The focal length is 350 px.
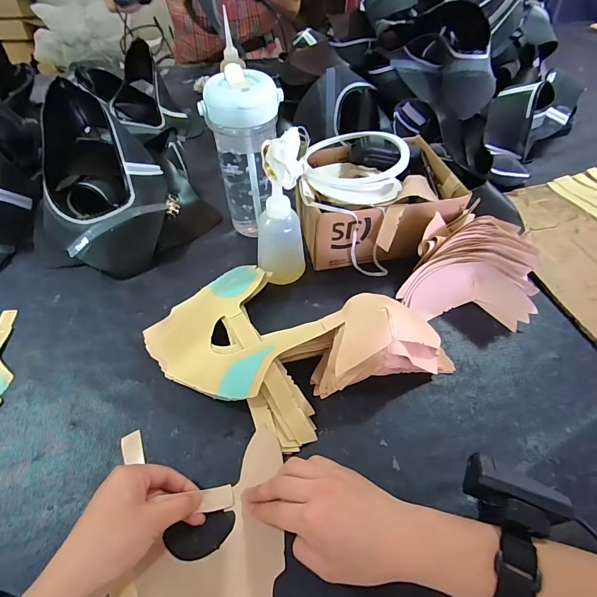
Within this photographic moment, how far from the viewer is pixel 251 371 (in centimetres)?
36.8

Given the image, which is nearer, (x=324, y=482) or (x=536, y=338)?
(x=324, y=482)

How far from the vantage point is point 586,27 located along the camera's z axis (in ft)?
4.18

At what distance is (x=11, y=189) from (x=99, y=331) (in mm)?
299

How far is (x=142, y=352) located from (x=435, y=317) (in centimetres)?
37.1

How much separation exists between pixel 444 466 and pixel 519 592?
114mm

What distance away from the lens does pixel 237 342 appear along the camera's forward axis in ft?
1.29

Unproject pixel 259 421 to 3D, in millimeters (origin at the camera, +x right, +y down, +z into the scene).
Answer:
(-41, 127, 363)

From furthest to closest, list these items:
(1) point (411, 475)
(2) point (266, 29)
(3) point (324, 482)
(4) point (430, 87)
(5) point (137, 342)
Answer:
(2) point (266, 29), (4) point (430, 87), (5) point (137, 342), (1) point (411, 475), (3) point (324, 482)

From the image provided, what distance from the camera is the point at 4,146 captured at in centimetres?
57.2

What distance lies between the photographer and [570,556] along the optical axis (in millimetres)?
247

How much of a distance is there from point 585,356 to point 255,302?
40.7 centimetres

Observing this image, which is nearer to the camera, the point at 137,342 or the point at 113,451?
the point at 113,451

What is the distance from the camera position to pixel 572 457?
1.135 feet

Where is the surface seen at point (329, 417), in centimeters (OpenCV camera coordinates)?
(3.3, 12.8, 37.9)

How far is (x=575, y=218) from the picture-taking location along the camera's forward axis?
56.2cm

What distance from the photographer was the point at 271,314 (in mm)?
462

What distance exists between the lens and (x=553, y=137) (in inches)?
29.18

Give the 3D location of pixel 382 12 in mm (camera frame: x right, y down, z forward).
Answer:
(154, -523, 644)

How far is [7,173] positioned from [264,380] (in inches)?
20.60

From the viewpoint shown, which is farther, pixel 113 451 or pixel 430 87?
pixel 430 87

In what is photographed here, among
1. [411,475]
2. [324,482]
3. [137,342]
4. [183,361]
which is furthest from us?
[137,342]

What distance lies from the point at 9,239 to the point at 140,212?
22.4 centimetres
